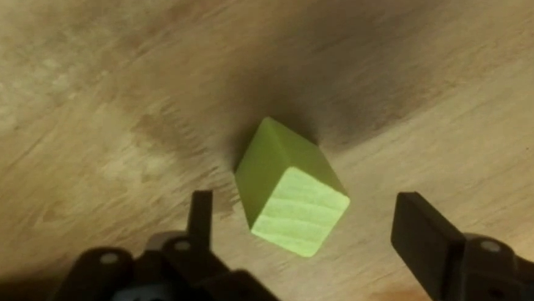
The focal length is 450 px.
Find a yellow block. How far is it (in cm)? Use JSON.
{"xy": [300, 212], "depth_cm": 14.8}
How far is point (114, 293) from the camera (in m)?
0.103
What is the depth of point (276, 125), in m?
0.166
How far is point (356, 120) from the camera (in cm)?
17.5
